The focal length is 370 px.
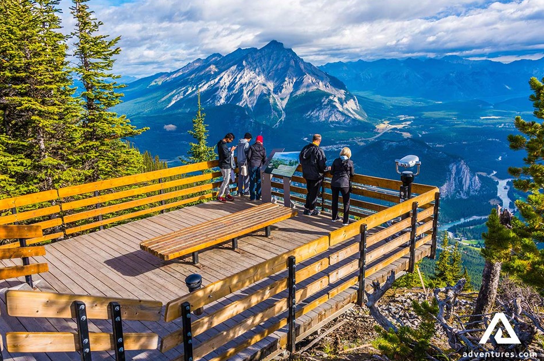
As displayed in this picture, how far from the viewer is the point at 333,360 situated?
631 centimetres

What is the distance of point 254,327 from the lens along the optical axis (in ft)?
18.0

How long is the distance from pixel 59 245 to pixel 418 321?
29.6 ft

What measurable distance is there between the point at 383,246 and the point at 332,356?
7.21 ft

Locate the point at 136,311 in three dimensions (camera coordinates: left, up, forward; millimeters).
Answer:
(1345, -1296, 3646)

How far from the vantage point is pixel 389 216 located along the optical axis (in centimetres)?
733

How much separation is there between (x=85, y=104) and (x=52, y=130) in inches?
138

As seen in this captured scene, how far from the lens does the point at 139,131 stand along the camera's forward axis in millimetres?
19666

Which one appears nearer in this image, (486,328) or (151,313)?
(151,313)

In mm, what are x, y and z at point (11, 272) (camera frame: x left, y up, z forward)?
(3533, -1254, 4970)

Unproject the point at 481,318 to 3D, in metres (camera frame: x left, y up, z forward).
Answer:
(-5.30, -3.49, 9.36)

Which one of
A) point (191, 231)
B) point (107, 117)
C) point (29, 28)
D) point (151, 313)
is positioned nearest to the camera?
point (151, 313)

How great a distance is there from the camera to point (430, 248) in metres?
8.90

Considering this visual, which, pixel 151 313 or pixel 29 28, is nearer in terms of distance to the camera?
pixel 151 313

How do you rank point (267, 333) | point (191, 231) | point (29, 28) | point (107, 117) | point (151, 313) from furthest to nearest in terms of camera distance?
1. point (107, 117)
2. point (29, 28)
3. point (191, 231)
4. point (267, 333)
5. point (151, 313)

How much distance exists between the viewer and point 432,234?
29.5ft

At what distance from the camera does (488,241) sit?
615cm

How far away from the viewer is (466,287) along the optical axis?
2423 cm

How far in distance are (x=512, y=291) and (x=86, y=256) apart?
11.7 meters

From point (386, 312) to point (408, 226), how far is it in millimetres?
3384

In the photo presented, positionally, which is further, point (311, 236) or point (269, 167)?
point (269, 167)

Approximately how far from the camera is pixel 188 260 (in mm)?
7502

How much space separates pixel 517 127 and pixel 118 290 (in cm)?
1019
